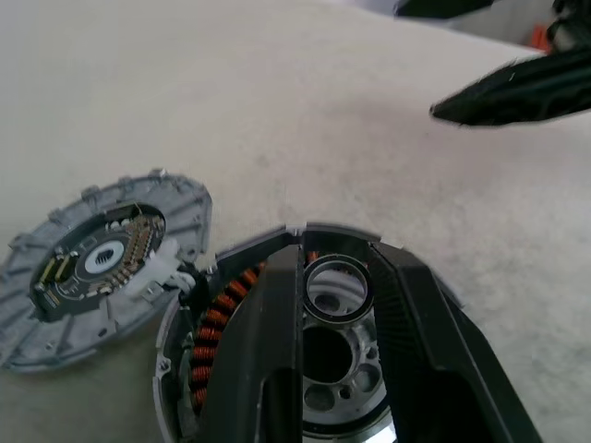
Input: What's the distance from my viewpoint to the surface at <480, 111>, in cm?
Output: 15 centimeters from the camera.
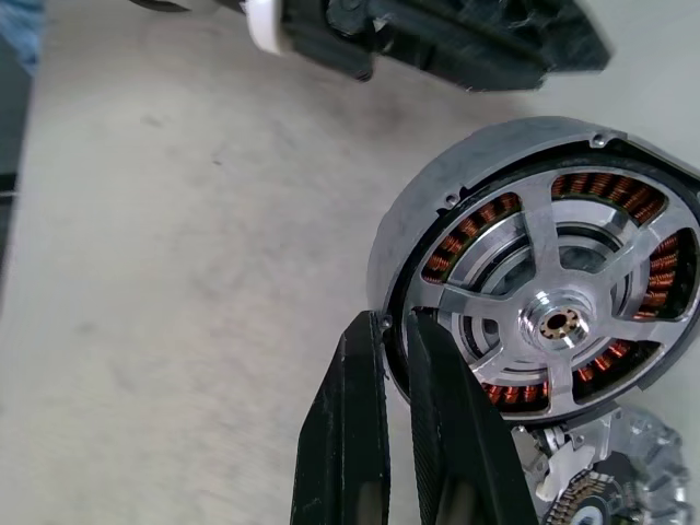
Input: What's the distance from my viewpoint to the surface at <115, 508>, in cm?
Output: 16 centimeters from the camera.
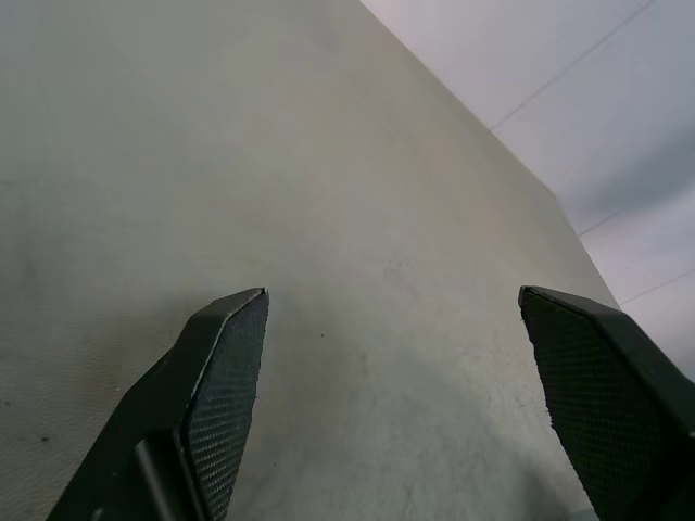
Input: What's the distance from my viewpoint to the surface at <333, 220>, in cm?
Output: 20 centimeters from the camera.
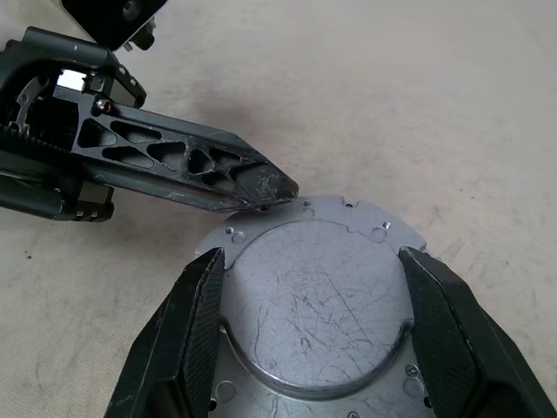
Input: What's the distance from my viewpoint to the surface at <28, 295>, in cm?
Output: 14 centimeters from the camera.
